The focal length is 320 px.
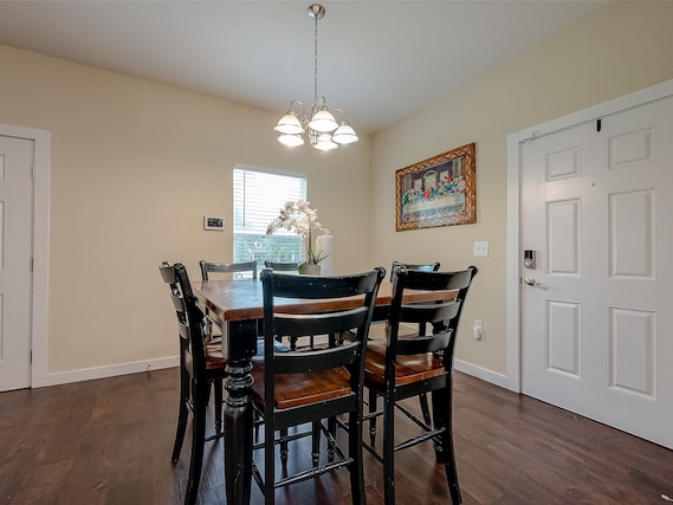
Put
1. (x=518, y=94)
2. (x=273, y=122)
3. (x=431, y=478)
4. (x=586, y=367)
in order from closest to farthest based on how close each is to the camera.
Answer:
(x=431, y=478) → (x=586, y=367) → (x=518, y=94) → (x=273, y=122)

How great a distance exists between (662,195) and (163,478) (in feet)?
9.93

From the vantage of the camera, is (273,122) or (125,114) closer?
(125,114)

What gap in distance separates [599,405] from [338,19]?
3.04 meters

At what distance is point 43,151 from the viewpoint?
2469mm

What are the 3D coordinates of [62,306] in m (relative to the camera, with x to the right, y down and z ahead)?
(-2.25, 0.45, 2.54)

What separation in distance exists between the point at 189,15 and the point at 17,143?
5.56 ft

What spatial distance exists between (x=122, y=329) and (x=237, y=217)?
4.81 feet

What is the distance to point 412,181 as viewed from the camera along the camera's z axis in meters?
3.58

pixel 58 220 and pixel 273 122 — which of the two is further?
pixel 273 122

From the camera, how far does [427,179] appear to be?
3397 mm

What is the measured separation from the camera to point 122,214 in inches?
110

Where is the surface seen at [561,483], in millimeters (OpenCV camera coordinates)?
(1040, 1073, 1561)

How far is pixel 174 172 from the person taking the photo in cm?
301

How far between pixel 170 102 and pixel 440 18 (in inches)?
94.6

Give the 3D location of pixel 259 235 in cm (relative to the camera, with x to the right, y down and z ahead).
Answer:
(-84, -18, 348)

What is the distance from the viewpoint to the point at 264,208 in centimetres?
349

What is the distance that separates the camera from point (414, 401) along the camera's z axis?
243 centimetres

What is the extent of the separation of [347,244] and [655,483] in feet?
10.0

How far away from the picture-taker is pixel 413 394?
1351mm

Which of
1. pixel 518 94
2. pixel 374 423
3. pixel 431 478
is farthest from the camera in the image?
pixel 518 94

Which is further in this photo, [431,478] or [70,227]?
[70,227]

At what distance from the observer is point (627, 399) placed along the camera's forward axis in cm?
204
